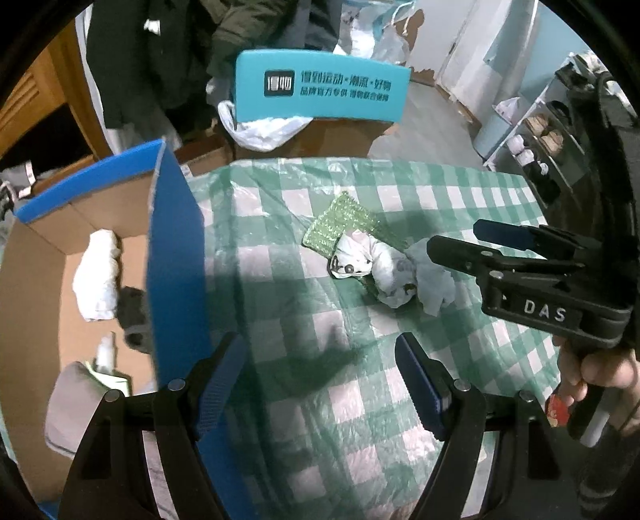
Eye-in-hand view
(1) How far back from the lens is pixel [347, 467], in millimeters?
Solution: Maybe 165 mm.
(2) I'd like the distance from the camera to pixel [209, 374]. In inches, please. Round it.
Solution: Around 3 in.
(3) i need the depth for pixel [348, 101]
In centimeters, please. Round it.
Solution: 38 cm or so.
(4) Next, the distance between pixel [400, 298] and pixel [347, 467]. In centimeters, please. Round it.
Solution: Straight line: 16 cm.
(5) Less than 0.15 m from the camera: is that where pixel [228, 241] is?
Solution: no
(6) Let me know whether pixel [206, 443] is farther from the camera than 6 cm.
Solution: yes
